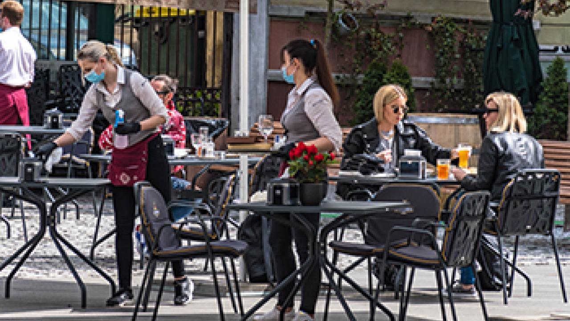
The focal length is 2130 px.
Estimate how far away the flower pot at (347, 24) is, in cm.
2976.6
